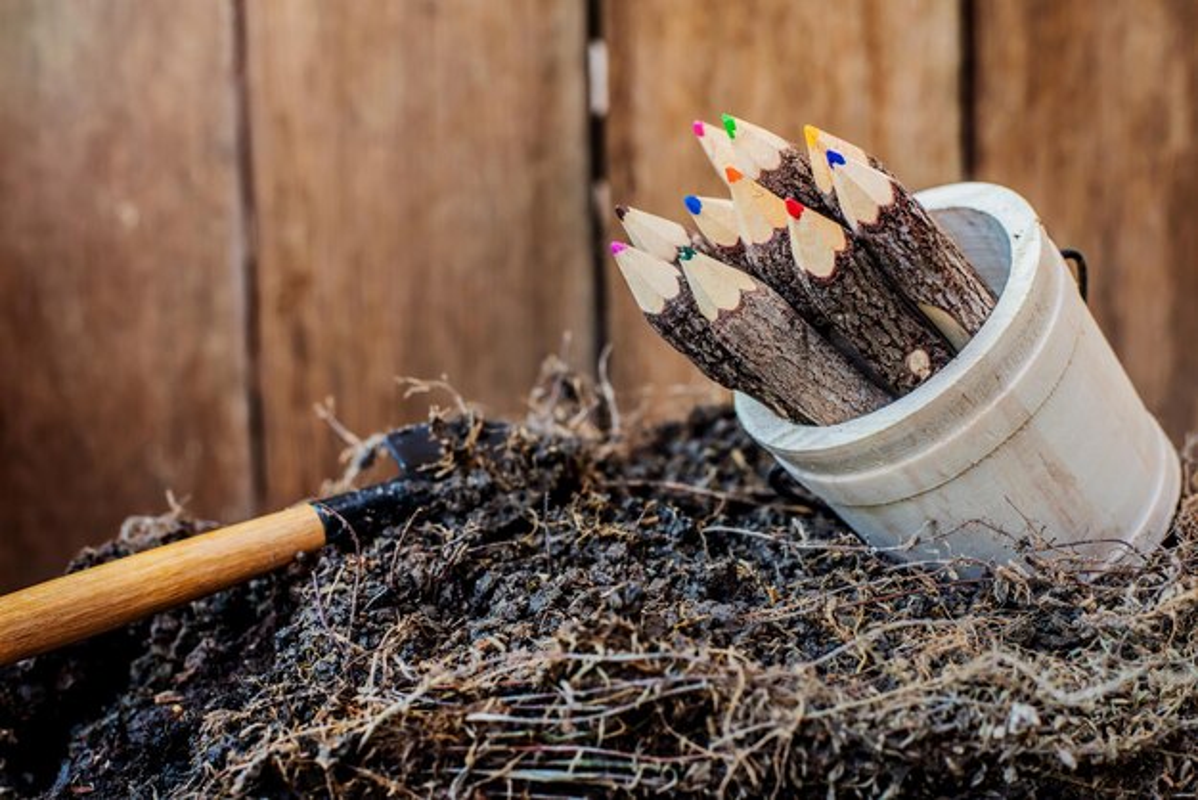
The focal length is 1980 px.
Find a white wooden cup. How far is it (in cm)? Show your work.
Pixel: (999, 422)
Endpoints: (843, 517), (1110, 353)
Apparent size = √((1110 − 843)² + (517 − 353)²) = 313 px
True size ≈ 7.0 cm
Depth = focal length × true size ÷ apparent size = 1980 × 7.0 ÷ 313 = 44.3 cm
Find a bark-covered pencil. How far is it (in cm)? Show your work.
Pixel: (779, 345)
Endpoints: (680, 257), (860, 416)
Apparent size = √((860 − 680)² + (416 − 257)²) = 240 px
True size ≈ 5.3 cm
Depth = focal length × true size ÷ apparent size = 1980 × 5.3 ÷ 240 = 43.7 cm
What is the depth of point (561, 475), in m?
0.496
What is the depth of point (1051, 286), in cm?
44.1
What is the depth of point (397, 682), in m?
0.413
